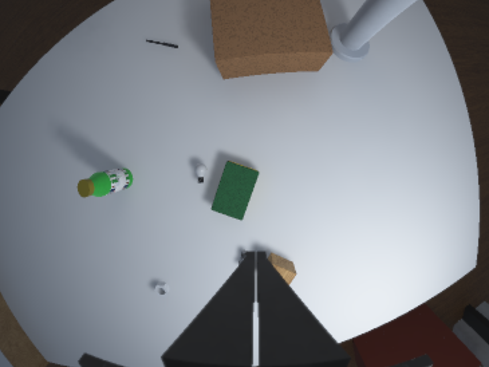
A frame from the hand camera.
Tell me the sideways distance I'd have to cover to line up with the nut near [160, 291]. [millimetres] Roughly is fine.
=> 229 millimetres to the left
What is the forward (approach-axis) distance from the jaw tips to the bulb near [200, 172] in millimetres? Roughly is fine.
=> 268 millimetres
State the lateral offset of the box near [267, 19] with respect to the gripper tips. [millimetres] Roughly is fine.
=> 17 millimetres to the right
